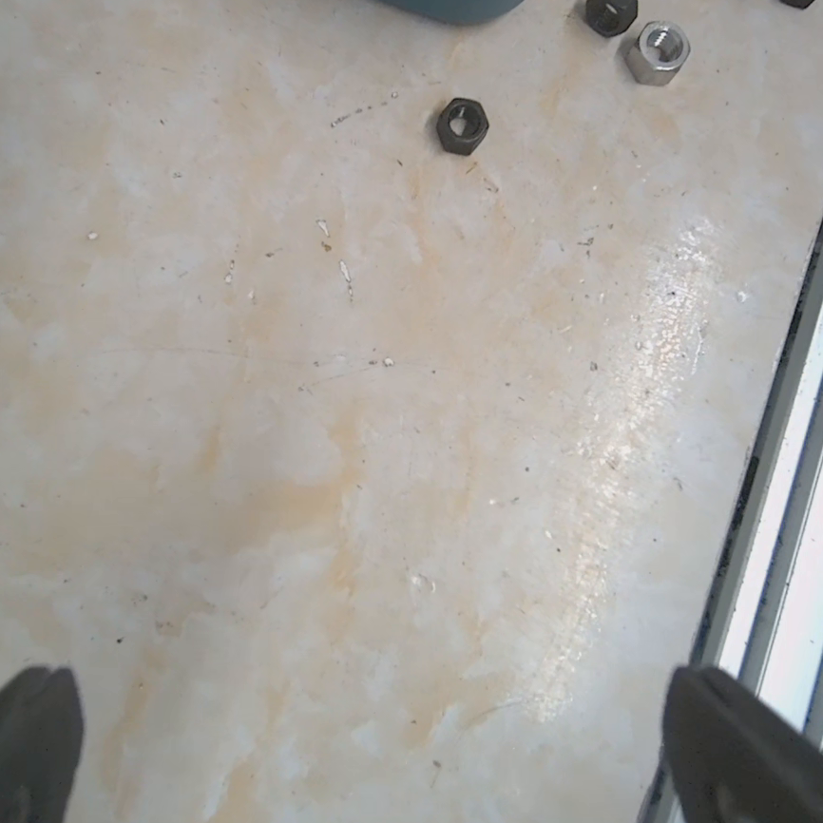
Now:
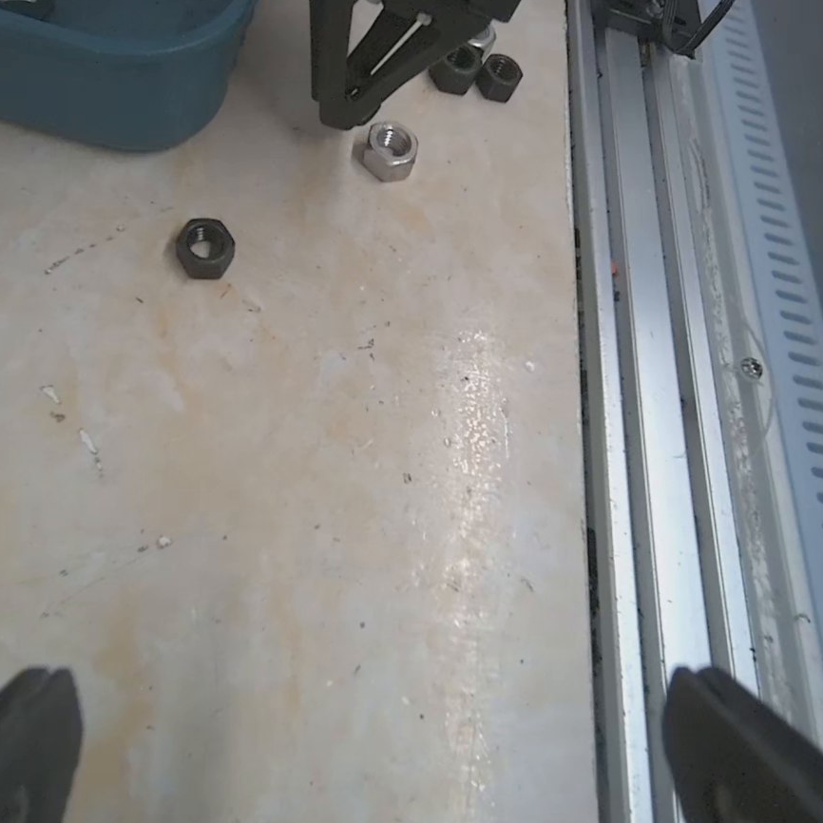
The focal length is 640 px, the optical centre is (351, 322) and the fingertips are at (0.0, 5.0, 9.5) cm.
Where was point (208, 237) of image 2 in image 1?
[466, 116]
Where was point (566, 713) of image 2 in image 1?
[683, 590]
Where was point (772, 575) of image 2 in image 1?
out of view
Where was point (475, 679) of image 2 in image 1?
[610, 539]
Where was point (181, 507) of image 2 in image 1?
[405, 339]
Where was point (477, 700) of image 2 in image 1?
[607, 555]
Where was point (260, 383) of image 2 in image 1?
[485, 255]
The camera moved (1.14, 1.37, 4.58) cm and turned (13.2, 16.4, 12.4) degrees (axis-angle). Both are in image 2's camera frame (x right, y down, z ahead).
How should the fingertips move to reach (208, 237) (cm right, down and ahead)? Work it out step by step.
In image 1: (466, 116)
Lens distortion: small, but non-square pixels can throw off triangulation
Depth ≈ 25.6 cm
Right of the camera ≈ -5.8 cm
Down from the camera ≈ -3.2 cm
Offset = (right, down, depth) - fingertips = (-5.8, -3.2, 25.6) - (0.0, 5.0, 9.5) = (-5.8, -8.2, 16.1) cm
Would closing now pinch that exact spot? no
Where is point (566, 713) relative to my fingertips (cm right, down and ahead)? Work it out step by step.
In image 1: (683, 590)
Lens distortion: small, but non-square pixels can throw off triangulation
Depth ≈ 21.9 cm
Right of the camera ≈ 7.3 cm
Down from the camera ≈ 12.4 cm
Offset = (right, down, depth) - fingertips = (7.3, 12.4, 21.9) - (0.0, 5.0, 9.5) = (7.3, 7.4, 12.4) cm
Would closing now pinch that exact spot? no
